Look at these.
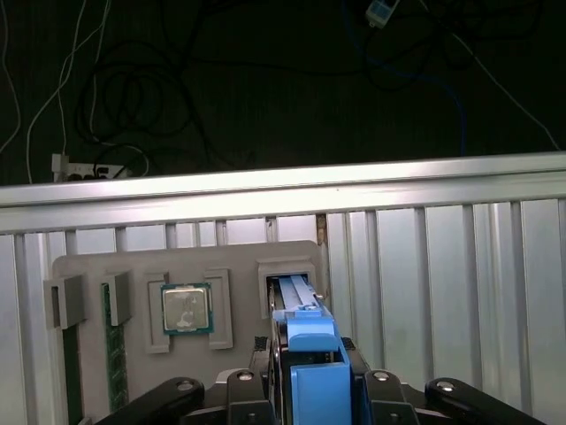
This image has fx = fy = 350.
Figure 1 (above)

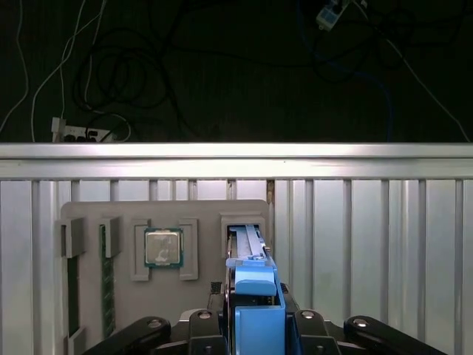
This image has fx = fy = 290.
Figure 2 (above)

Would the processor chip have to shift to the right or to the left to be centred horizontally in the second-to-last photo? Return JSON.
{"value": "right"}

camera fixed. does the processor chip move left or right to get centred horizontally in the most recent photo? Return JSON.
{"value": "right"}

